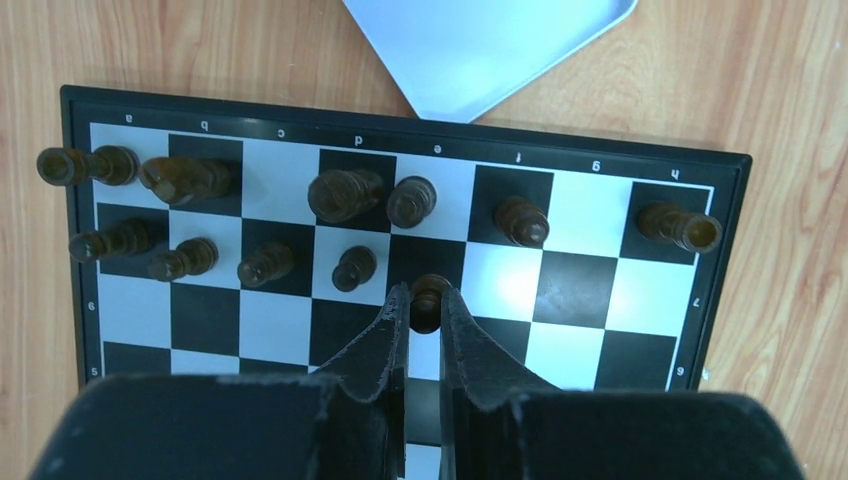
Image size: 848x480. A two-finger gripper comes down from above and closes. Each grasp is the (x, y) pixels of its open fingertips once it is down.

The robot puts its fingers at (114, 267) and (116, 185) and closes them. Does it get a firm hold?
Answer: No

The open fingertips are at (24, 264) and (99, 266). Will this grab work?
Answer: No

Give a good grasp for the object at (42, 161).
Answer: [[110, 123], [112, 209]]

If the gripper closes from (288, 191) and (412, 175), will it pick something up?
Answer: No

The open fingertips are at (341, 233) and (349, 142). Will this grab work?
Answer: Yes

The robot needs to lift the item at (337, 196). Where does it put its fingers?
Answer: [[336, 240], [357, 134]]

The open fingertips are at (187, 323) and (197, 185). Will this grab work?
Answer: No

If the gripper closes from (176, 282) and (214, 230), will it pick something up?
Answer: Yes

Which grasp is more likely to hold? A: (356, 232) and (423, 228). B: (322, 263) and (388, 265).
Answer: B

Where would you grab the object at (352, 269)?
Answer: [[318, 271], [393, 261]]

